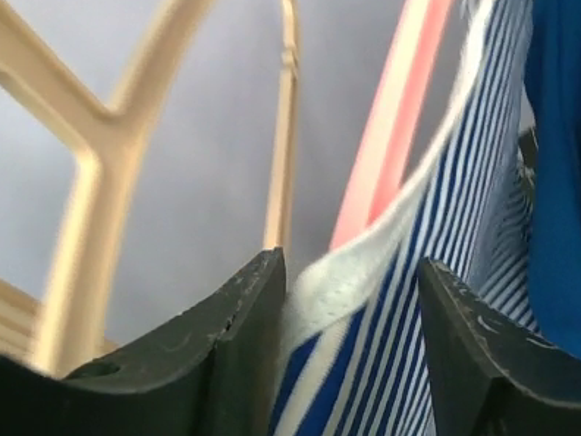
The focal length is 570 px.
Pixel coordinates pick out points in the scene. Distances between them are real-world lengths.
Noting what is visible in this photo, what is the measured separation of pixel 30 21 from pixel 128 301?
29.9 centimetres

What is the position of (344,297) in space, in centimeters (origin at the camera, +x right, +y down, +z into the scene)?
(1.2, 1.7, 12.4)

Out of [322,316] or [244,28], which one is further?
[244,28]

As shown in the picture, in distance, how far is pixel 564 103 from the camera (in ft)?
0.90

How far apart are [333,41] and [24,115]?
0.794 ft

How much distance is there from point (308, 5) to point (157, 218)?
0.23 m

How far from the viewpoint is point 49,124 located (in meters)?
0.16

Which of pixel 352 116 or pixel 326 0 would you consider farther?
pixel 352 116

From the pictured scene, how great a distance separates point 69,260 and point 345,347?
78 mm

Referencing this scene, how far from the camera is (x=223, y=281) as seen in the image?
63.6 centimetres

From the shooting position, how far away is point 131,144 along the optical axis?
0.607ft

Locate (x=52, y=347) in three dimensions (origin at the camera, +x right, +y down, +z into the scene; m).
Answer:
(-0.055, 0.030, 0.143)

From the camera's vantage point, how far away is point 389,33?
1.618ft

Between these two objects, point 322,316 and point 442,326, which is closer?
point 442,326

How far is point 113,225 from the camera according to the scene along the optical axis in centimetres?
17.3

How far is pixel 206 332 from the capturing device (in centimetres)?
9.1

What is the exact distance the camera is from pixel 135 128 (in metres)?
0.19

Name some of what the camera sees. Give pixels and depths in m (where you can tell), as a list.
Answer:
- empty beige hanger [113,116]
- striped strap [377,335]: 0.135 m
